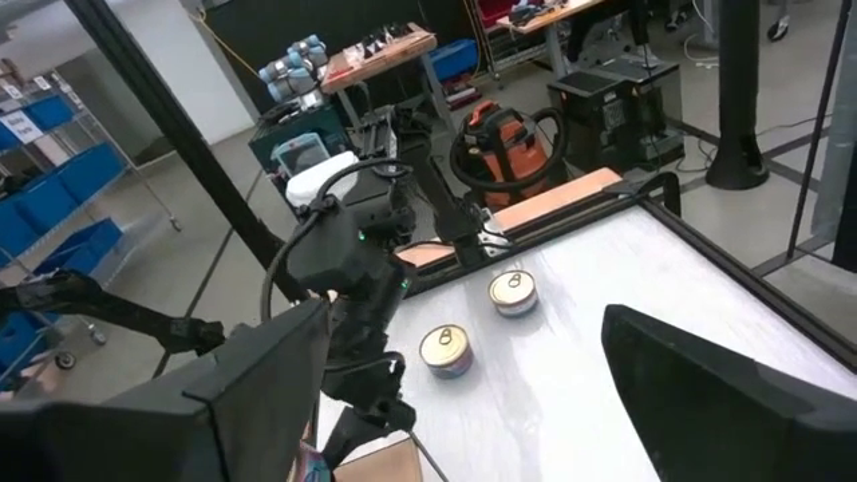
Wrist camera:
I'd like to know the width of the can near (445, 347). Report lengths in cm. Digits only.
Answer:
7.7
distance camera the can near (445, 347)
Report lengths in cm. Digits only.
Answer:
72.4
